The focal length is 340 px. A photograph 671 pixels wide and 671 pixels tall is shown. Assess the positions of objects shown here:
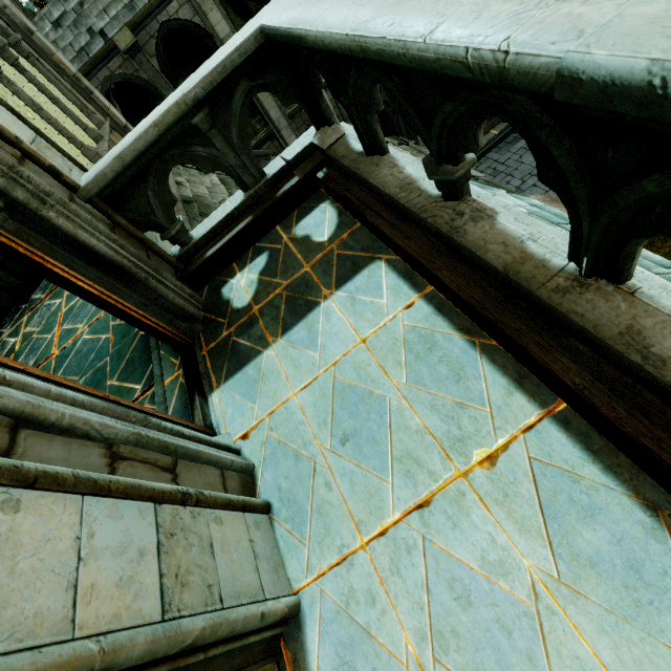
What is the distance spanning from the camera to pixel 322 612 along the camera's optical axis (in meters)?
1.64

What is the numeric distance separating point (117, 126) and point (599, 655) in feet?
27.2

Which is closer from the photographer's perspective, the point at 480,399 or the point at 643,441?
the point at 643,441

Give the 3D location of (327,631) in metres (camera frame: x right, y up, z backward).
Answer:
(-0.04, -1.40, -1.59)

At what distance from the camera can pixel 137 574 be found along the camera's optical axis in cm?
117

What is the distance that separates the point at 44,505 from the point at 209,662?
2.88 feet

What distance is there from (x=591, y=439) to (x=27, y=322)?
8.44m

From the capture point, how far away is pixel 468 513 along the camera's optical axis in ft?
5.10

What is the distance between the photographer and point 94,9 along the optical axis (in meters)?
11.9

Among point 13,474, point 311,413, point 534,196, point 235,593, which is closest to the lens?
point 13,474

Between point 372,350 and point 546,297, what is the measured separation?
1034 millimetres

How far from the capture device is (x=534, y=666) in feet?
4.06

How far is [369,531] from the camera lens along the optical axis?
1713 millimetres

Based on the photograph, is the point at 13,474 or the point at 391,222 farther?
the point at 391,222

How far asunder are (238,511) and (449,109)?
7.33ft

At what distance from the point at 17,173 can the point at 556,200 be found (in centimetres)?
531

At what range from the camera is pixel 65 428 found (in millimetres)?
1338

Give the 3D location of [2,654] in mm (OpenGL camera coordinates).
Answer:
(-780, -748, -786)

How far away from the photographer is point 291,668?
5.20 ft

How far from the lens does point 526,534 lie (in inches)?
56.0

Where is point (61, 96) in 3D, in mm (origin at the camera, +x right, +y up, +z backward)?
(-4121, 3585, -5043)

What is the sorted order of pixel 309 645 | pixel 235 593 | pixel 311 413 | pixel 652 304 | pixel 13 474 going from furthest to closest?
pixel 311 413 → pixel 309 645 → pixel 235 593 → pixel 652 304 → pixel 13 474

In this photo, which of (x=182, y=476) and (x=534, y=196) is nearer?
(x=182, y=476)
